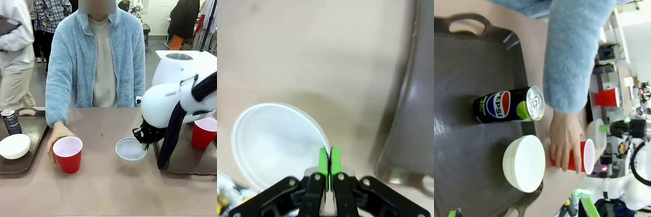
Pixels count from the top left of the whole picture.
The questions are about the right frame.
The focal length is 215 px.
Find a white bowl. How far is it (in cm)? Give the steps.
Location: (524, 163)
Edges: (524, 136), (524, 192)
Span in pixels = 192 - 136 = 56 px
True span ≈ 10.6 cm
Depth = focal length * true span / span in pixels = 215 * 10.6 / 56 = 40.7 cm
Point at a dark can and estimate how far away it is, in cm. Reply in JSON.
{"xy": [506, 104], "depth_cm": 31.4}
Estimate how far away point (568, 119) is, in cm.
51.3
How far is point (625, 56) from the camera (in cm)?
298.1
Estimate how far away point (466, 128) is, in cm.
35.7
